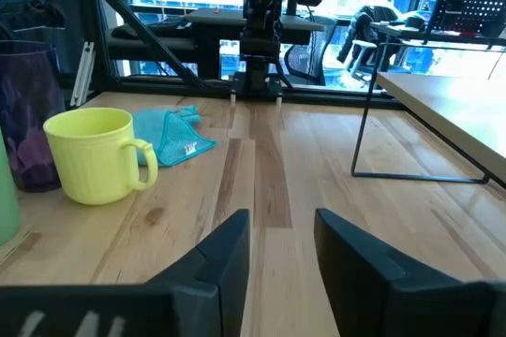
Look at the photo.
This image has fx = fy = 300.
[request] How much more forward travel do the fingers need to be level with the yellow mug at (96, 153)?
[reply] about 19.5 cm
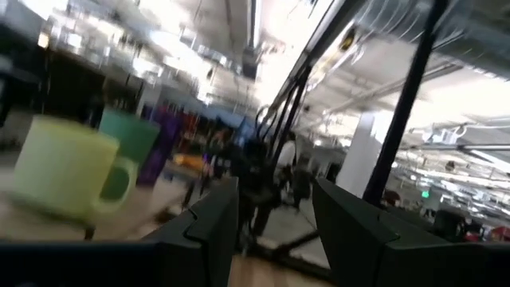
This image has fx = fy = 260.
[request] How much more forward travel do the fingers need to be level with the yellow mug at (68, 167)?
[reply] about 13.8 cm
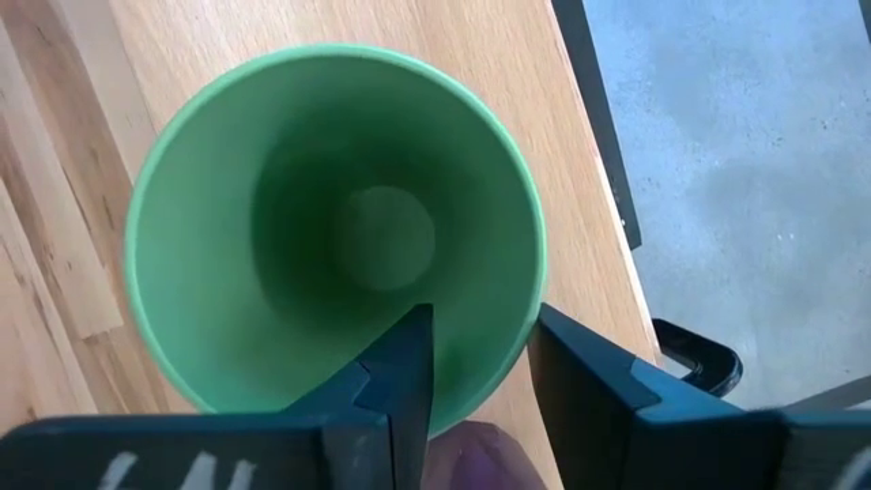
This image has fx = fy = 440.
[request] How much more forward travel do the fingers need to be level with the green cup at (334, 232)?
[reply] about 7.8 cm
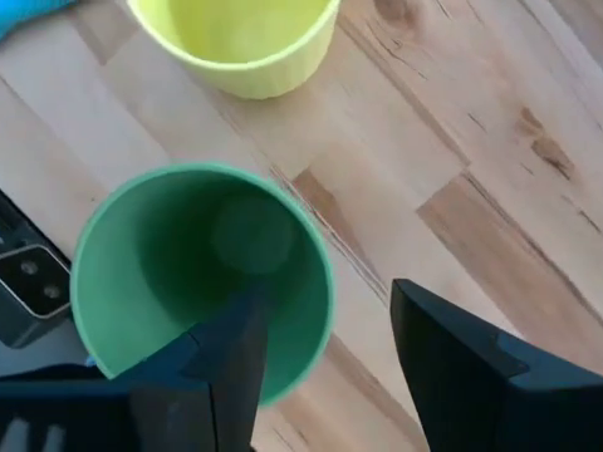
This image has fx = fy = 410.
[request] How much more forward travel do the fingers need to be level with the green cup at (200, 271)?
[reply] about 11.4 cm
